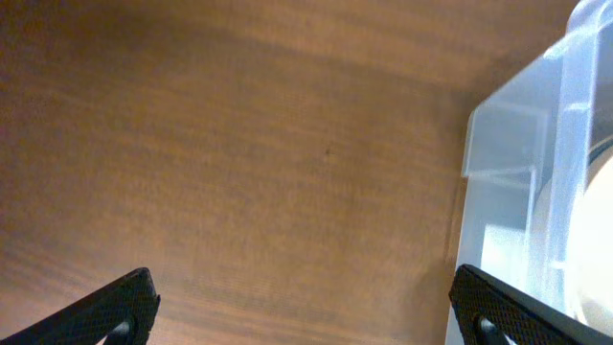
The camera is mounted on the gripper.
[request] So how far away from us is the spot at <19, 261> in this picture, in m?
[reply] 0.27
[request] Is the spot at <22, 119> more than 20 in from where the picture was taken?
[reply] No
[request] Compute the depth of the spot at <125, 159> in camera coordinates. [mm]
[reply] 286
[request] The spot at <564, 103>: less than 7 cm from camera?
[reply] No
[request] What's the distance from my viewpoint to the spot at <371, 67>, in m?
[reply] 0.30
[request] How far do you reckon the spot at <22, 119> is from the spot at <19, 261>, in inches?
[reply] 5
